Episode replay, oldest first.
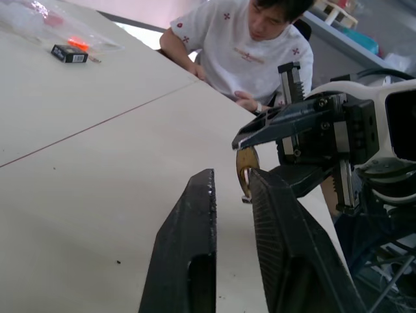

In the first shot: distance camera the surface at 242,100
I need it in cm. About 90.6 cm
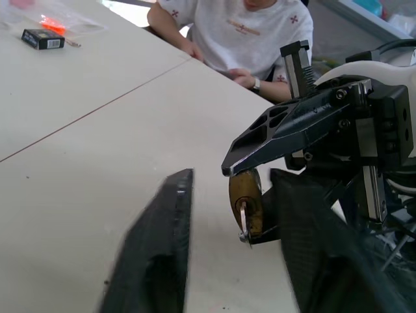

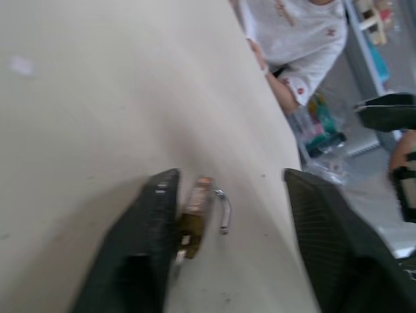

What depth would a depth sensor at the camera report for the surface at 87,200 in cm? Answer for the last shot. About 7.3 cm
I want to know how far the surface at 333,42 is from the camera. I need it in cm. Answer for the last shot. About 82.7 cm
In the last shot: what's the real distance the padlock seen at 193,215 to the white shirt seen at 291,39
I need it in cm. About 88.6 cm
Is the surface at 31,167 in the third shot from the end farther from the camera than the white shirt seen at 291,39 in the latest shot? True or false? False
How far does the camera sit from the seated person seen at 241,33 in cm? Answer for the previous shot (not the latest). About 88.8 cm
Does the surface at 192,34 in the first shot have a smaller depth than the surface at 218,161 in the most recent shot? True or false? False
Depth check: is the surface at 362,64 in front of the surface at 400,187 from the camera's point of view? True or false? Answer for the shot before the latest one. True
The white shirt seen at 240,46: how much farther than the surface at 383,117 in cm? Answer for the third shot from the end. About 78.8 cm
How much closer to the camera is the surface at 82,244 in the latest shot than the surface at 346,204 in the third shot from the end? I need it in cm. 8.8 cm
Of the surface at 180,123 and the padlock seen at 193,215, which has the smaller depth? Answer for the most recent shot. The padlock seen at 193,215
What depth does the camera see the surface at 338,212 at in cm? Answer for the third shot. About 6.8 cm
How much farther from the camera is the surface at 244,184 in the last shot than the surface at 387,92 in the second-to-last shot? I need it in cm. 6.2 cm
